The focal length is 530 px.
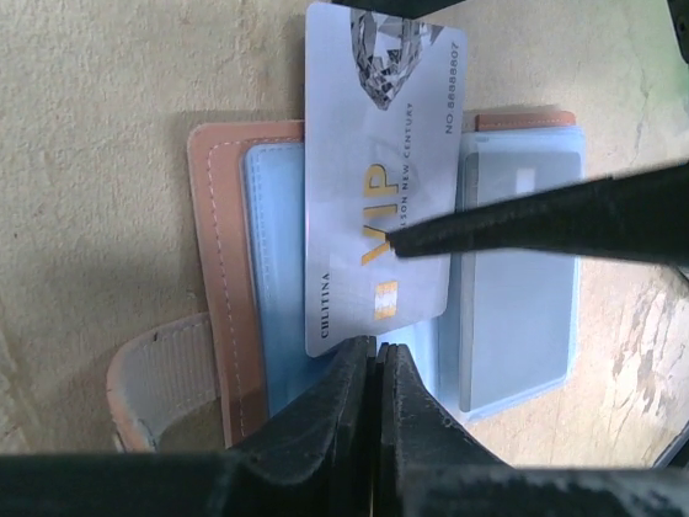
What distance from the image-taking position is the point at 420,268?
0.154 m

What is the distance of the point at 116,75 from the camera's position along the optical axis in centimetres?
10.9

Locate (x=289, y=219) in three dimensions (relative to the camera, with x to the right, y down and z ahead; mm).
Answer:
(-13, -9, 128)

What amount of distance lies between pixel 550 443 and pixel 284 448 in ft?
0.696

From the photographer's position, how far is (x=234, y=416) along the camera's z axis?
0.131 m

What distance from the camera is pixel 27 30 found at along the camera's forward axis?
0.100 m

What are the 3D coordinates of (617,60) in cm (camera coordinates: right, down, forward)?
(12.9, -9.4, 23.8)

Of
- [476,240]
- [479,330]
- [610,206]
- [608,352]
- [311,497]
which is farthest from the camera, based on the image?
[608,352]

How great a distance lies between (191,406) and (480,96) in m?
0.132

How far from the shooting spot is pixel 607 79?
234 mm

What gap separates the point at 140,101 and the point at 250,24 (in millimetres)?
32

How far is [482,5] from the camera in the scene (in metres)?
0.173

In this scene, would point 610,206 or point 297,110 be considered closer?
point 610,206

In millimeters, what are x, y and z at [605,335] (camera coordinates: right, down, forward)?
(142, 42, 271)

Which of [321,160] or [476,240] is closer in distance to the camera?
[476,240]

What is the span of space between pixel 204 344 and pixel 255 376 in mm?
15

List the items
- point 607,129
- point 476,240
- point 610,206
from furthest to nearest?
point 607,129 > point 476,240 > point 610,206

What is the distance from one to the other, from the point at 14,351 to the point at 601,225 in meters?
0.108

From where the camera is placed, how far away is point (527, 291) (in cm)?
17.6

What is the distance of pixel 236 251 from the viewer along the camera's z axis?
0.123 m

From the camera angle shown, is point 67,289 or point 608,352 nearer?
point 67,289

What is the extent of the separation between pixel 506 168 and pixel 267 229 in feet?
0.270

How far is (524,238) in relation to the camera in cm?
9.6
